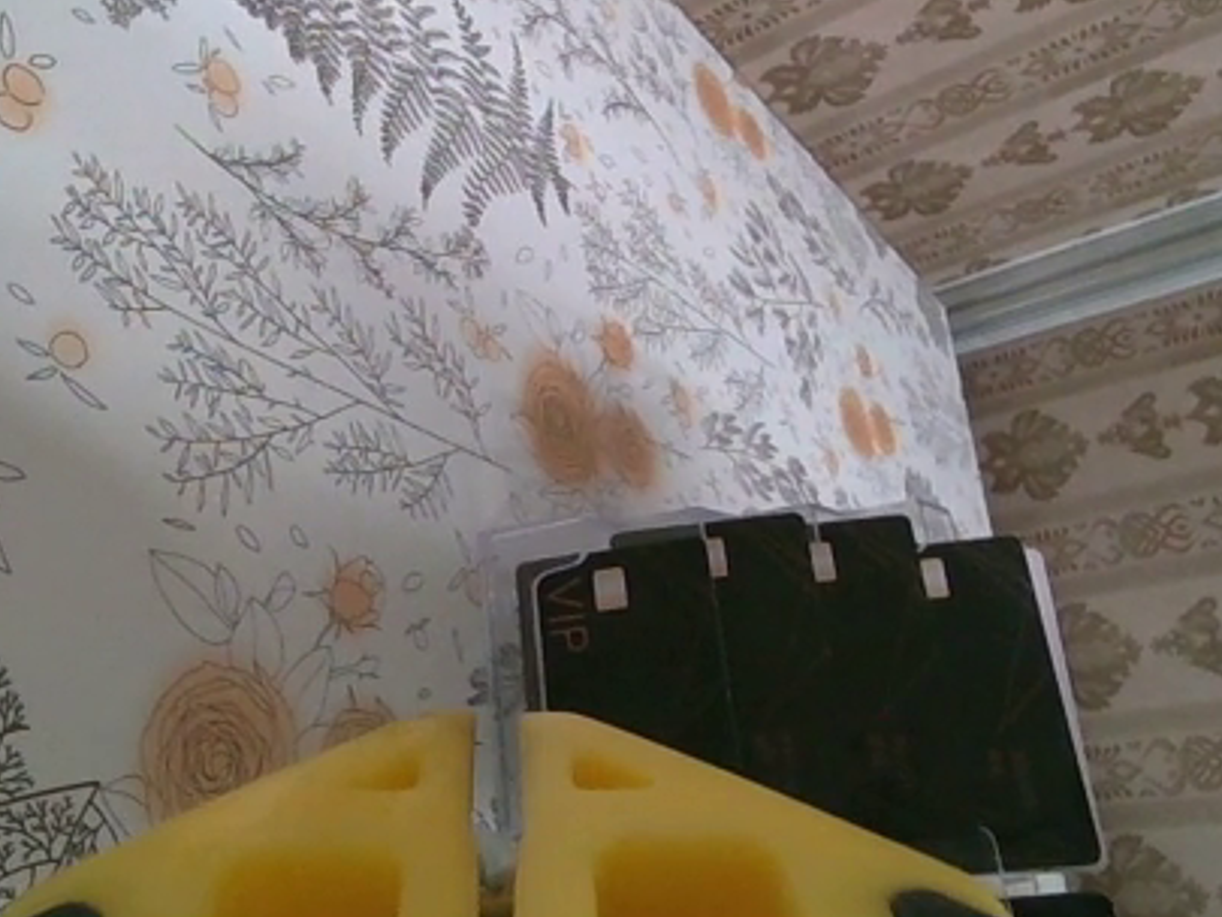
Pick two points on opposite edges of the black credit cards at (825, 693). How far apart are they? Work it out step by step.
Physical size ≈ 14.8 cm
Edges: (526, 693), (1069, 693)
Apparent size = 1069 − 526 = 543 px
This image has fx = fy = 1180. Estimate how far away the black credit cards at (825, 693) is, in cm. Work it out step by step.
Distance from the camera = focal length × physical size ÷ apparent size = 1180 × 14.8 ÷ 543 = 32.2 cm
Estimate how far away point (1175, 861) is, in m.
0.651
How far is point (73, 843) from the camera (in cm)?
20.7
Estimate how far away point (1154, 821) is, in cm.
66.7
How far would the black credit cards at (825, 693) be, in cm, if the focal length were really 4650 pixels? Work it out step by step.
Distance from the camera = focal length × physical size ÷ apparent size = 4650 × 14.8 ÷ 543 = 126.7 cm
